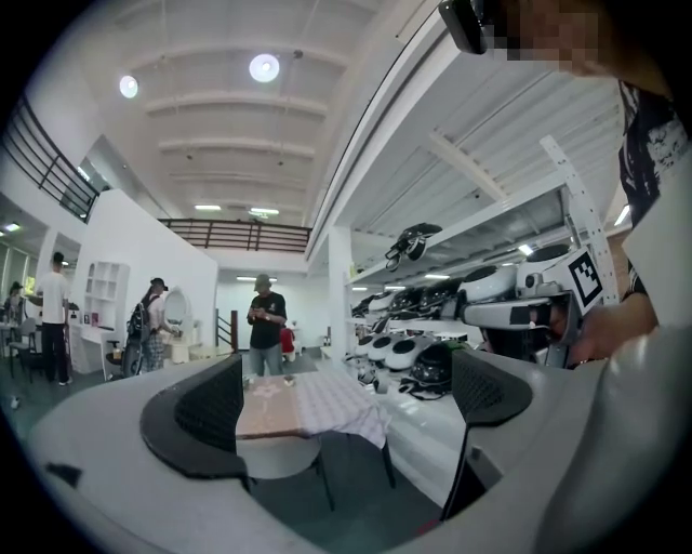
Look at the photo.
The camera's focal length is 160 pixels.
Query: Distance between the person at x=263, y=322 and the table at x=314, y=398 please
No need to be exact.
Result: 120 centimetres
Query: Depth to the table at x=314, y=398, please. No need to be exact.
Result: 81 centimetres
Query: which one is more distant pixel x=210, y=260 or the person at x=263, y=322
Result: pixel x=210, y=260
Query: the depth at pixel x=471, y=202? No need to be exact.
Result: 193 centimetres
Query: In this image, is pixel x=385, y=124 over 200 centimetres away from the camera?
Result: no
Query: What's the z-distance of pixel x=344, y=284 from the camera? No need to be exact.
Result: 195 centimetres
